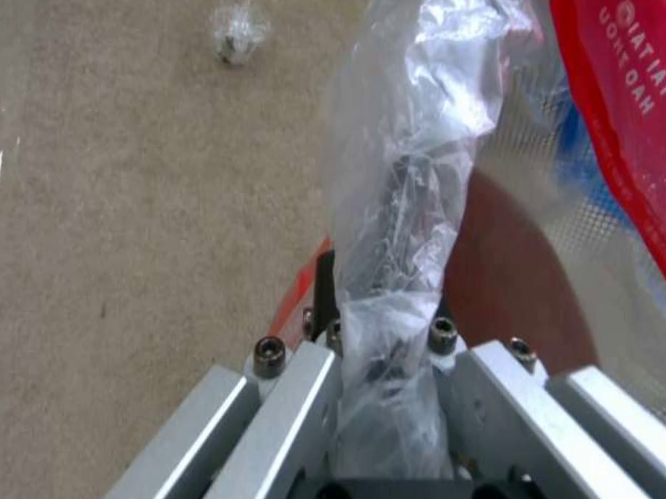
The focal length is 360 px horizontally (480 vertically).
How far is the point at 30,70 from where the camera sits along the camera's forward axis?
0.458m

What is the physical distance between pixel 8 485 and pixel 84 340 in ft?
0.353

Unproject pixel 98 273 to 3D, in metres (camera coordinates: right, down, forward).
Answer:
(-0.268, 0.020, 0.408)

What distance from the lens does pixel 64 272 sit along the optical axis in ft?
1.300

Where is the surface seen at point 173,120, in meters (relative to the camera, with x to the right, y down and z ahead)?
(-0.226, -0.138, 0.506)

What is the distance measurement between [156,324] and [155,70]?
0.949 feet

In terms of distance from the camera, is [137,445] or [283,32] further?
[283,32]

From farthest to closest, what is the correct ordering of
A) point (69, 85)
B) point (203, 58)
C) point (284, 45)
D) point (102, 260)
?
point (284, 45)
point (203, 58)
point (69, 85)
point (102, 260)

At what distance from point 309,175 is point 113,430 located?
351 mm

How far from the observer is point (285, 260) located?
49.5 cm

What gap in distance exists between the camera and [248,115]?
553mm

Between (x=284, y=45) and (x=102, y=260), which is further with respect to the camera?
(x=284, y=45)

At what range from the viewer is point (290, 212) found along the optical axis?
20.57 inches

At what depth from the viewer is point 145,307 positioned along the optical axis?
414 millimetres

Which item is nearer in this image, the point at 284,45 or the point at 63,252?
the point at 63,252

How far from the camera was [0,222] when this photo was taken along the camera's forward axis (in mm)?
391

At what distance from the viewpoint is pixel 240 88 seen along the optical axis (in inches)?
22.22

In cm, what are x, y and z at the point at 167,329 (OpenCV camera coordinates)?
(-19.2, 6.9, 41.4)

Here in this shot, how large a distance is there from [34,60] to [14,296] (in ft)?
0.810

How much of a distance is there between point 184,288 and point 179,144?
0.160 metres

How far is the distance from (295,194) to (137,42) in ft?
0.949

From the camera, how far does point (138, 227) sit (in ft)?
1.445

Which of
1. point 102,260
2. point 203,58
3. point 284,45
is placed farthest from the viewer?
point 284,45
